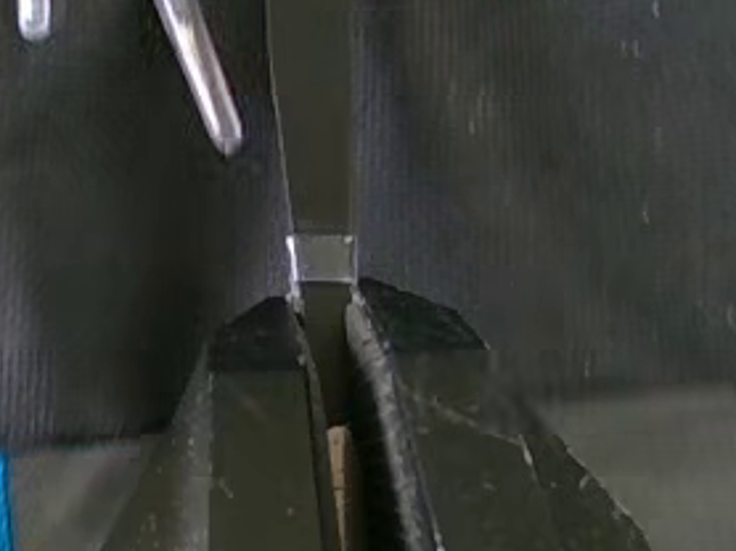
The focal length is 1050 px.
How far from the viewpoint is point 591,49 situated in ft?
0.40

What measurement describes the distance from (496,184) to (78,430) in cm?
5.3

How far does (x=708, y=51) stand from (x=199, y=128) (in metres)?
0.06

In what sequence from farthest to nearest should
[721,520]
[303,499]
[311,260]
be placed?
[721,520]
[311,260]
[303,499]

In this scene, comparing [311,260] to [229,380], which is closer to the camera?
[229,380]

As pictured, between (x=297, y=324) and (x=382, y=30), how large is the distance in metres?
0.04

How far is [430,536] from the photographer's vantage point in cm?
6.5

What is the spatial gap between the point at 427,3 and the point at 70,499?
0.216 ft

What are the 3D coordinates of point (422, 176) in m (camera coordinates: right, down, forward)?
(0.006, -0.011, 0.117)

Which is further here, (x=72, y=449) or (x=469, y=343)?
(x=72, y=449)

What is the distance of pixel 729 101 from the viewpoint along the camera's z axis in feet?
0.40

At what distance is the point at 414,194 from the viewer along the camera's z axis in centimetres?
11.7

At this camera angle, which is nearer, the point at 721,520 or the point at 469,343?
the point at 469,343

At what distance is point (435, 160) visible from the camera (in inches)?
4.64

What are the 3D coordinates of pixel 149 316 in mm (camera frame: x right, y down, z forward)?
(-24, 4, 111)

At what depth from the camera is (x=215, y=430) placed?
0.233 ft

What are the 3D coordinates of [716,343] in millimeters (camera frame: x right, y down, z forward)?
(39, 8, 125)

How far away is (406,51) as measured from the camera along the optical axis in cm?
11.5

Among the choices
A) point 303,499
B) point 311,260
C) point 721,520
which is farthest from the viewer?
point 721,520

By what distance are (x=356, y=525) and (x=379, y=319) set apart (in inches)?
0.65

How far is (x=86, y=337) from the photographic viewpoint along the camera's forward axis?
0.11 metres

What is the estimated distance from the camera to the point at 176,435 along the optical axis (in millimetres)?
72

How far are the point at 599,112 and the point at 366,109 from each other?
2.7 centimetres
